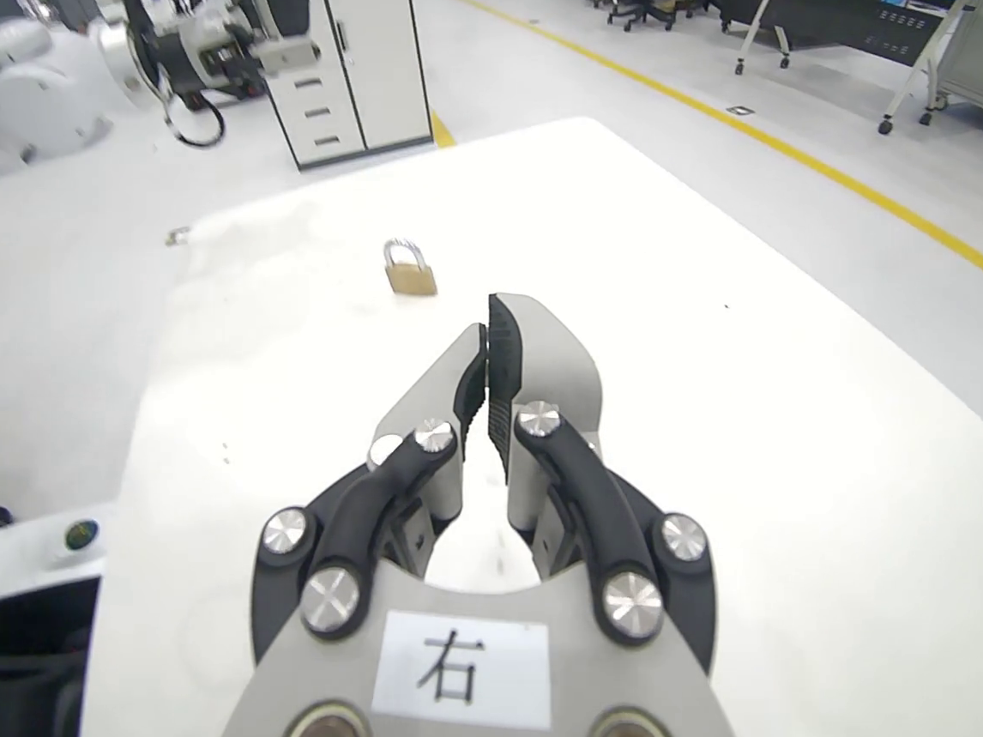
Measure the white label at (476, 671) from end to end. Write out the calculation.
True size ≈ 2.1 cm
Edge pixels: (379, 662), (548, 678)
Apparent size = √((548 − 379)² + (678 − 662)²) = 170 px
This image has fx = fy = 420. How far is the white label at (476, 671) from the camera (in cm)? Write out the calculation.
Depth = focal length × true size ÷ apparent size = 420 × 2.1 ÷ 170 = 5.2 cm
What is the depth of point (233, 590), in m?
0.239
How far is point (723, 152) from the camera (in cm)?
193.5
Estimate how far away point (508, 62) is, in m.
3.134
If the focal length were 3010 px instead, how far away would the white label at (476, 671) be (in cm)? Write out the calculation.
Depth = focal length × true size ÷ apparent size = 3010 × 2.1 ÷ 170 = 37.2 cm
